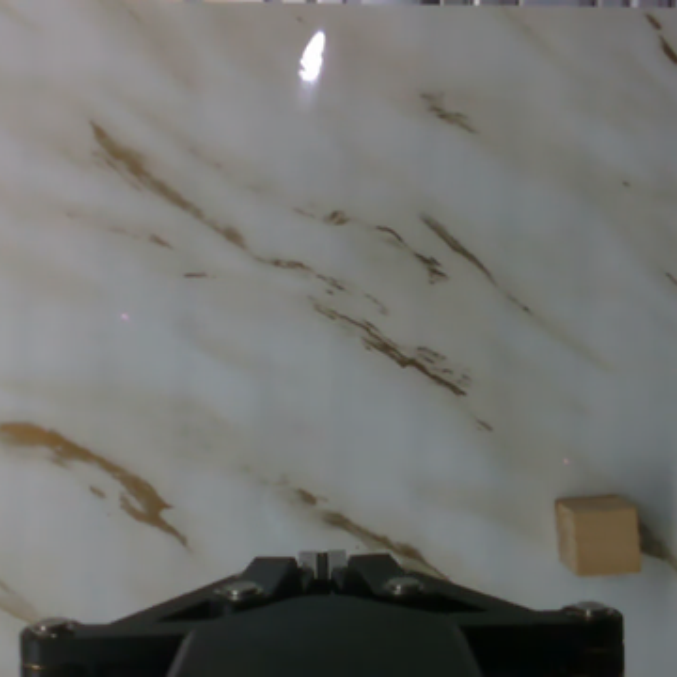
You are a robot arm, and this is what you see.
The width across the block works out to 4cm.
